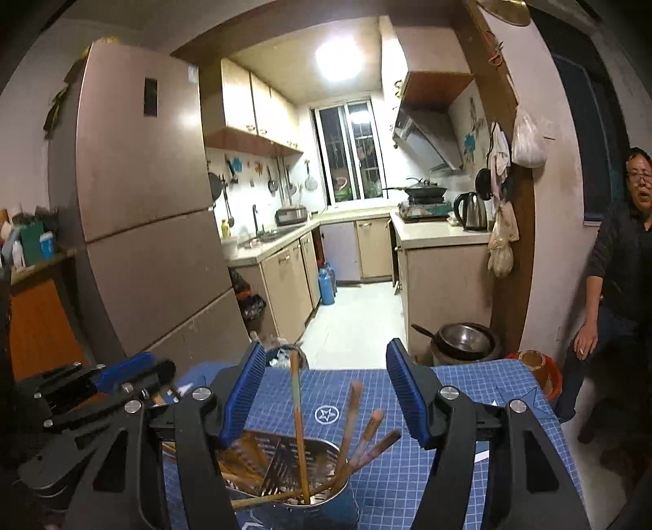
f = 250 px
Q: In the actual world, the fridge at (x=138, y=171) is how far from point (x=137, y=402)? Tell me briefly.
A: Just about 0.801 metres.
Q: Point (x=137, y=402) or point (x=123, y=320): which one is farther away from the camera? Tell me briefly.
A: It would be point (x=123, y=320).
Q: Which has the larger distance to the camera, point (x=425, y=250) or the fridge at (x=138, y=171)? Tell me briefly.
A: Point (x=425, y=250) lies farther out.
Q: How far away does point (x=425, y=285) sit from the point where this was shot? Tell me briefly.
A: Roughly 1.239 metres from the viewpoint.
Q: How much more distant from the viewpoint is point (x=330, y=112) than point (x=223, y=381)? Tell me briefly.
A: Something like 2.663 metres.
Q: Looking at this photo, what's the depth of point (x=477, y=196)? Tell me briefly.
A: Its depth is about 1.134 metres.
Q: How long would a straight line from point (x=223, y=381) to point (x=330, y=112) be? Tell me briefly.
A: approx 3.443 metres
